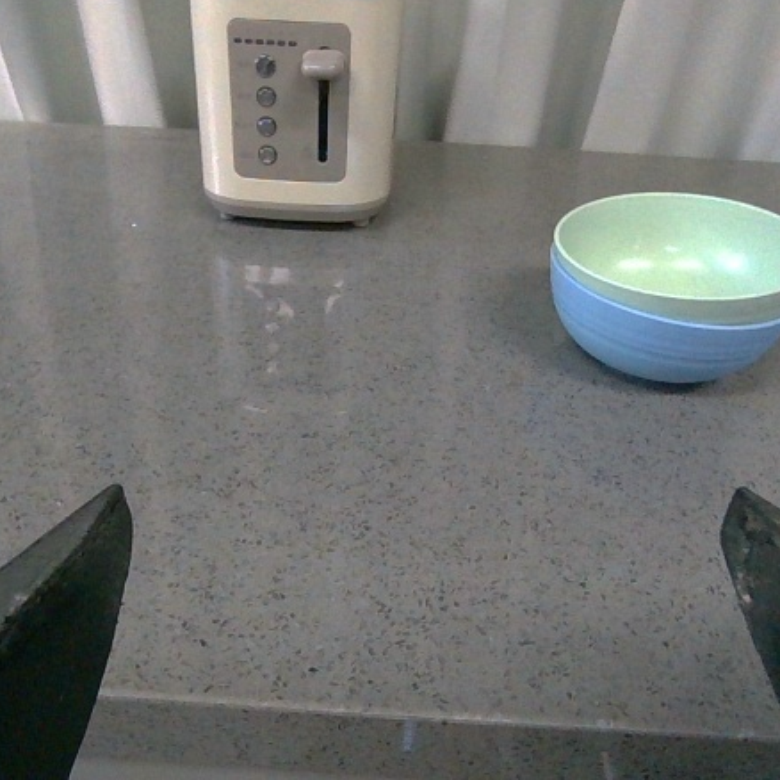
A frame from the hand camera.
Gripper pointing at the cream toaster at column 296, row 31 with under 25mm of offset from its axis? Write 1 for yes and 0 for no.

0

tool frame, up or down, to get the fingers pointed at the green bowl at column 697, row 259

Go down.

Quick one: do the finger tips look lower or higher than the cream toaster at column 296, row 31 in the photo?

In the photo, the finger tips appear lower than the cream toaster at column 296, row 31.

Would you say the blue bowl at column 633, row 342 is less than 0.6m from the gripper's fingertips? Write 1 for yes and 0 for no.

1

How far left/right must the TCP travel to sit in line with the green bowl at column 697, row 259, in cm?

Roughly 20.4cm to the right.

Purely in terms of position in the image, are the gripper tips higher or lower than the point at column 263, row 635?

The gripper tips are higher in the image.

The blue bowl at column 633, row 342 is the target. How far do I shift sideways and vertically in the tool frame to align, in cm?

The gripper should go 13.3cm to the right and 10.1cm down.

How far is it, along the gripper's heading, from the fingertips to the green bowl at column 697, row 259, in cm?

33.4cm more.

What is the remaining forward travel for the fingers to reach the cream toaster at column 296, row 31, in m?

Estimated 0.442m.

